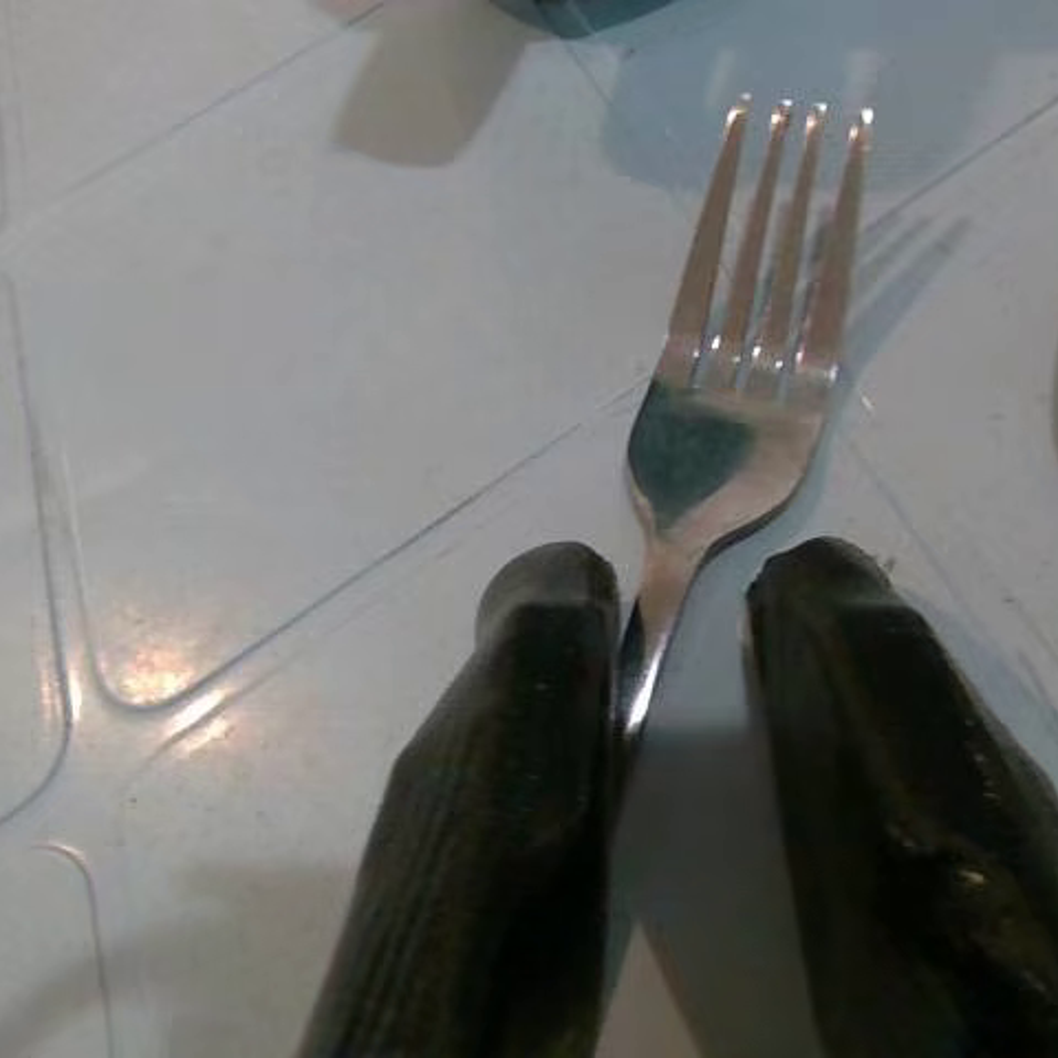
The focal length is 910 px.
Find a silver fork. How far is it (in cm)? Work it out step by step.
Position in the image: (730, 424)
Opposite edges: (635, 421), (803, 472)
Span in the image = √((803 − 635)² + (472 − 421)²) = 176 px
True span ≈ 2.2 cm
Distance from the camera = focal length × true span / span in the image = 910 × 2.2 / 176 = 11.4 cm
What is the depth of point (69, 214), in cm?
15.4
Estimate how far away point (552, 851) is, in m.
0.06
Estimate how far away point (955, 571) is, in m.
0.10
